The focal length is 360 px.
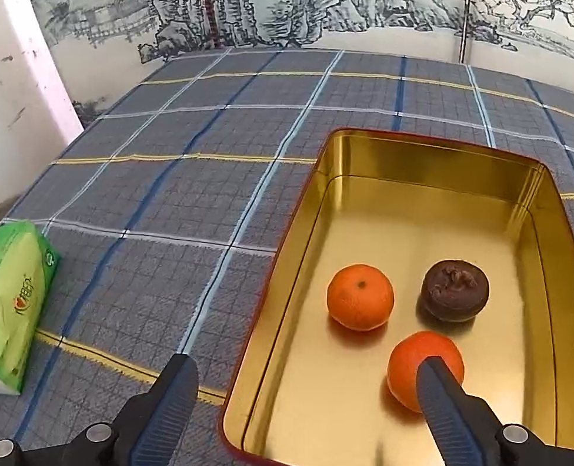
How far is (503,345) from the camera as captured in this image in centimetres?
18.5

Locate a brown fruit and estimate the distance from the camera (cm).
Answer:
(456, 290), 19.0 cm

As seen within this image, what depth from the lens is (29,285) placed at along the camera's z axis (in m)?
0.226

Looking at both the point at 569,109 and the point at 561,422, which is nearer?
the point at 561,422

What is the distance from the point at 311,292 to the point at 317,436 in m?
0.092

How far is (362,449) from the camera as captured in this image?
0.158 metres

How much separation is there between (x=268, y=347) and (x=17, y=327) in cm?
19.0

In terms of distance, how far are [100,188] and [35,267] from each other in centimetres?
12.9

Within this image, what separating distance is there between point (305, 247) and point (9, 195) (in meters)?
0.940

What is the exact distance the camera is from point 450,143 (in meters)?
0.250

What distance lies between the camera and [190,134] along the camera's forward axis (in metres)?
0.393

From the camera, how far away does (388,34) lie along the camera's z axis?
596 mm

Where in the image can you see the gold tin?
(428,195)

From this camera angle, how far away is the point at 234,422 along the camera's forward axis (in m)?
0.141

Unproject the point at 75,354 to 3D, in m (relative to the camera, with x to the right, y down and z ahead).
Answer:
(-0.151, 0.082, 0.214)

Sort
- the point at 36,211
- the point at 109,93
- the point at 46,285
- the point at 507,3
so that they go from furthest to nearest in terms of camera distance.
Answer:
the point at 109,93 > the point at 507,3 > the point at 36,211 > the point at 46,285

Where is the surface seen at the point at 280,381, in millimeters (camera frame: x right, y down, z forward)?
(-4, 83, 189)

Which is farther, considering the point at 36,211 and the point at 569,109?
the point at 569,109

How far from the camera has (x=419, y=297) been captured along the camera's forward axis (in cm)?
21.7
